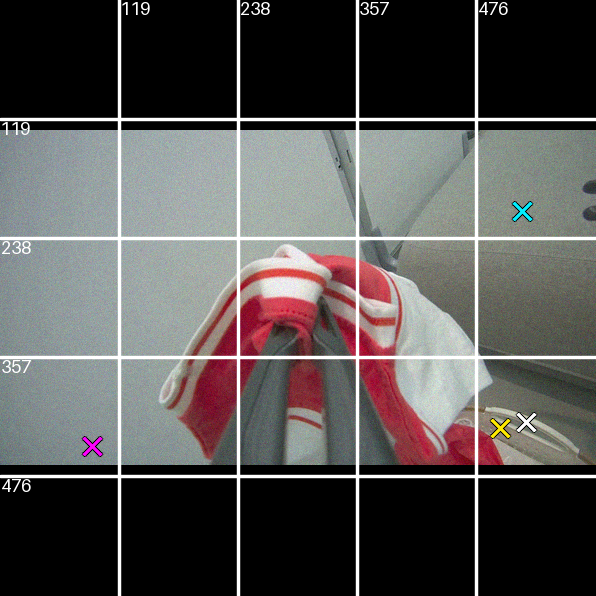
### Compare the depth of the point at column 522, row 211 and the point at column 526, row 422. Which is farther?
the point at column 522, row 211

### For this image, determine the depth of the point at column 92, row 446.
roughly 14.9 in

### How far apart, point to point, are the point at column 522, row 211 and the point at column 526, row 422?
roughly 13.3 in

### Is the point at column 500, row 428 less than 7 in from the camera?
no

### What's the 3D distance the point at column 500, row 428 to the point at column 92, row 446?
roughly 28.1 in

